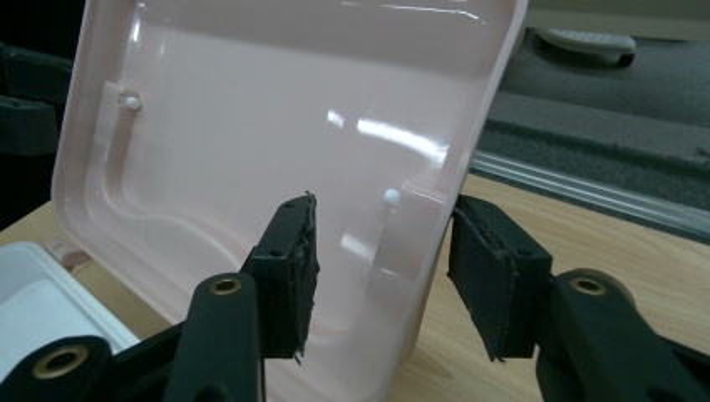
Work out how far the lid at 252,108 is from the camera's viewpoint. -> Estimated at 0.174 meters.
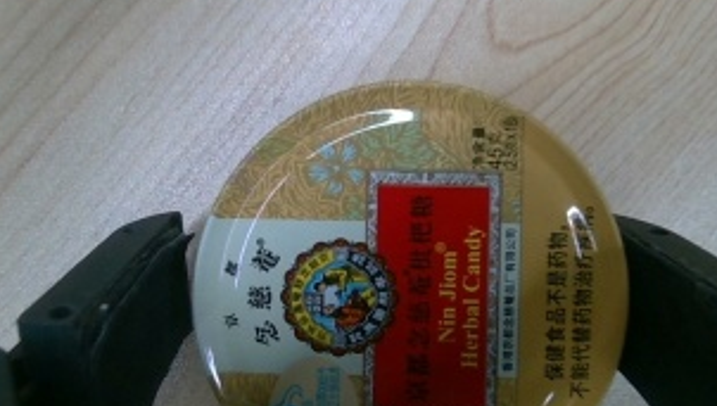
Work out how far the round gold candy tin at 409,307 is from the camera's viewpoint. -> Estimated at 0.082 meters.
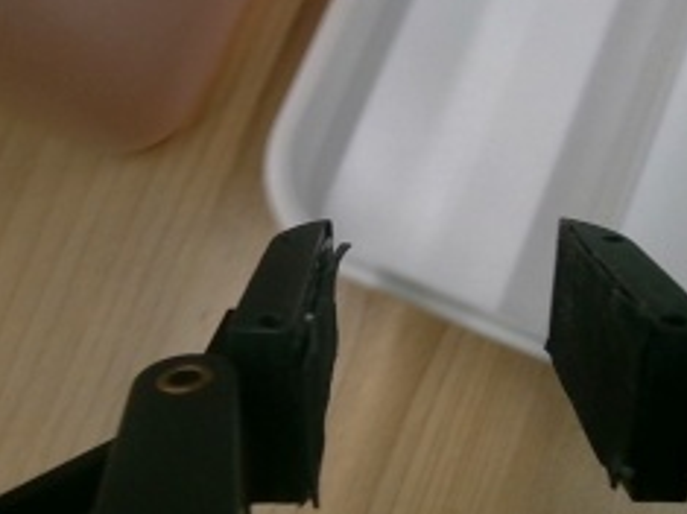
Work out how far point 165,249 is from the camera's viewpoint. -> Estimated at 0.175 meters.
